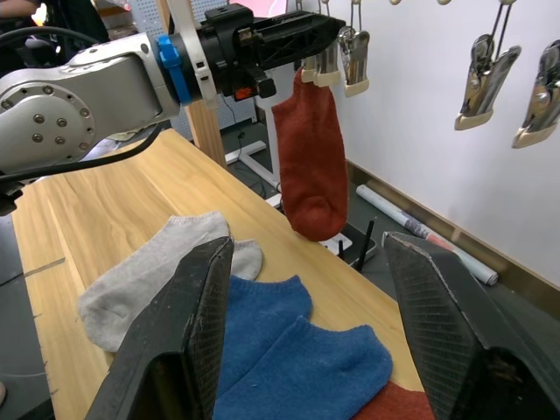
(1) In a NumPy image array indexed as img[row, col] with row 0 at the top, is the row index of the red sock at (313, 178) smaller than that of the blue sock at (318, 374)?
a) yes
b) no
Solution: a
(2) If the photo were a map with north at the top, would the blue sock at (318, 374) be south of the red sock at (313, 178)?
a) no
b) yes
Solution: b
